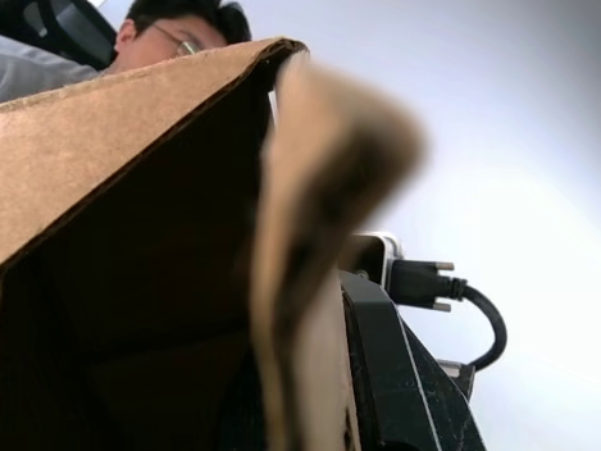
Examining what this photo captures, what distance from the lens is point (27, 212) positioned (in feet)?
0.162

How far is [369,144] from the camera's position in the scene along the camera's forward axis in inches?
2.29

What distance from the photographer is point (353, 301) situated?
76mm

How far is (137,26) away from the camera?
858 mm

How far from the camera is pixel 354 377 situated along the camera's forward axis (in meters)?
0.067

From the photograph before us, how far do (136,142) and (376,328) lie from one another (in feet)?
0.136

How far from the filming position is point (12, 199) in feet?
0.166

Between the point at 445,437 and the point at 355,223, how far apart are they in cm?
2.8

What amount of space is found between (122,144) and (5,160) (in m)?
0.013

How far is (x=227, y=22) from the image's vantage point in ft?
2.903

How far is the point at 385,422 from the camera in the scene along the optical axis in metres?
0.062

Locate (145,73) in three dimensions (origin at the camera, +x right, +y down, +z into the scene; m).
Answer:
(-0.019, -0.019, 0.063)

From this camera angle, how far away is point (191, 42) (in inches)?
33.24

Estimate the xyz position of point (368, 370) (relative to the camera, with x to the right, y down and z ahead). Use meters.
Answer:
(0.009, 0.019, 0.066)

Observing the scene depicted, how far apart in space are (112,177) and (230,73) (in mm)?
20

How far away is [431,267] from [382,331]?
16.6 cm

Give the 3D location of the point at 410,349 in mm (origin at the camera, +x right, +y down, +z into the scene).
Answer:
(14, 16, 66)

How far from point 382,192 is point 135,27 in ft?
2.995
